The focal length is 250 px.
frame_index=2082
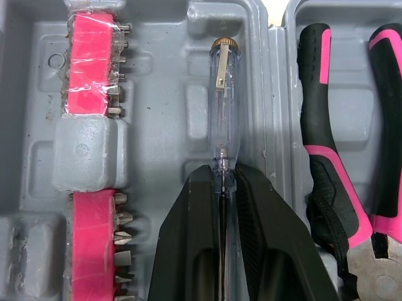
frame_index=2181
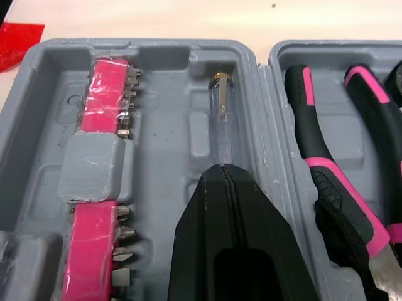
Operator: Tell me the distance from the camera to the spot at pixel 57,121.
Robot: 13.1 cm.
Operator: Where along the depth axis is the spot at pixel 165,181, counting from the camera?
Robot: 11.7 cm.
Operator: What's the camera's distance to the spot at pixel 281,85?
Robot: 12.2 cm.
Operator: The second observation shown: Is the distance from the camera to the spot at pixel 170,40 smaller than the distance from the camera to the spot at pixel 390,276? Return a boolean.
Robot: False
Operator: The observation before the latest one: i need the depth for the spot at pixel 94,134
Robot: 9.8 cm.
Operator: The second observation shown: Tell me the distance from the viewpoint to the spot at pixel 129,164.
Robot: 10.8 cm.
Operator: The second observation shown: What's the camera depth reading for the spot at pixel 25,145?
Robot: 11.2 cm.
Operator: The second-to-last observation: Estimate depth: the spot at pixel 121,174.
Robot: 10.2 cm.
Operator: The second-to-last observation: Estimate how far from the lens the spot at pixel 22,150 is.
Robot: 11.0 cm.
